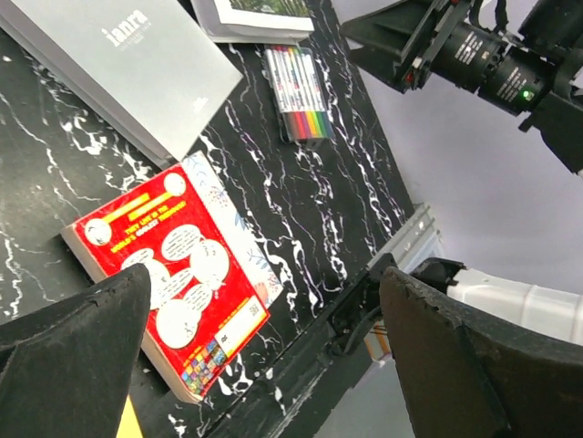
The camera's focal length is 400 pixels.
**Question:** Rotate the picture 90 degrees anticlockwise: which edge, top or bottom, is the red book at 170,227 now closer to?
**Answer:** bottom

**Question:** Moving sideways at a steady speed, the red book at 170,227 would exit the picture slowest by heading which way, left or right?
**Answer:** right

